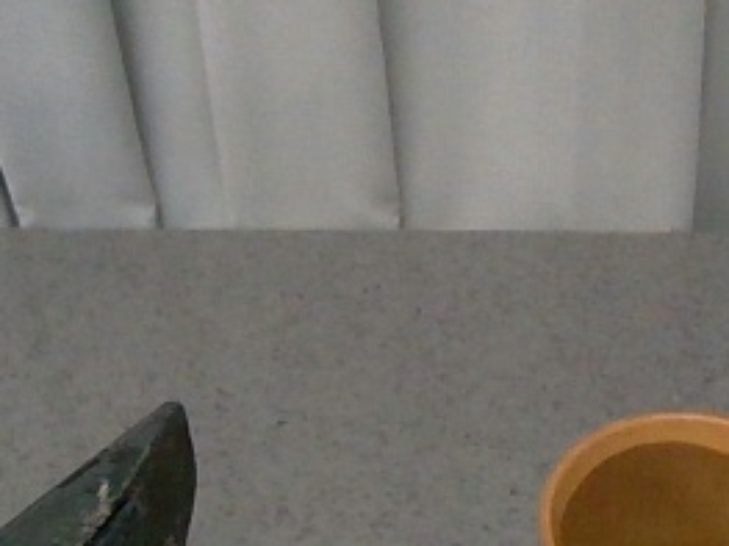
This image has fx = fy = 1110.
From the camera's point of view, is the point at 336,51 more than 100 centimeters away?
no
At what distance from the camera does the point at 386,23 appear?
The depth is 23.4 inches.
